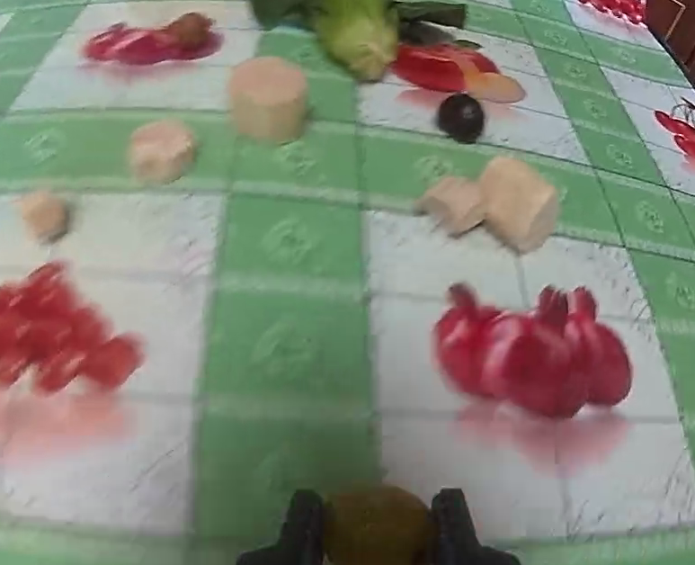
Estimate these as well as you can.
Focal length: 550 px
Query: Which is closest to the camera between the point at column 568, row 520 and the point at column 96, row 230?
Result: point at column 568, row 520
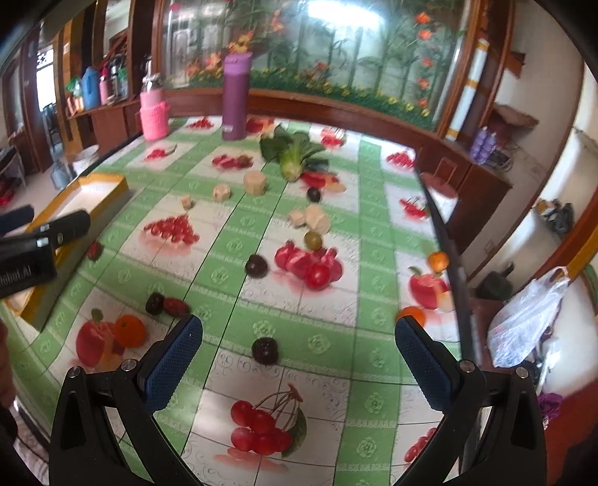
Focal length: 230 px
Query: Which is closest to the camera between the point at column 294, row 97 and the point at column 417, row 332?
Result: point at column 417, row 332
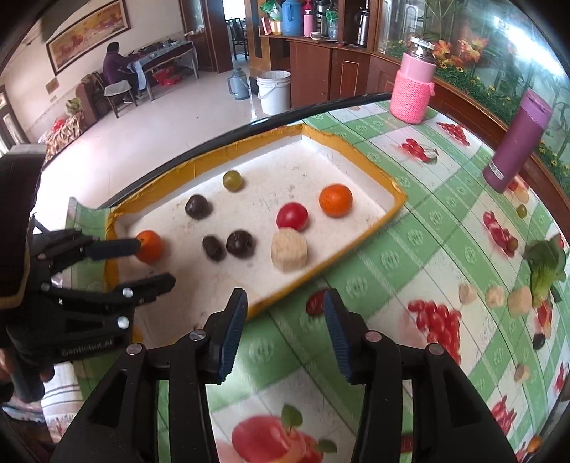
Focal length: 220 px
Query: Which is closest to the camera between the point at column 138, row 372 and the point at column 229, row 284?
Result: point at column 138, row 372
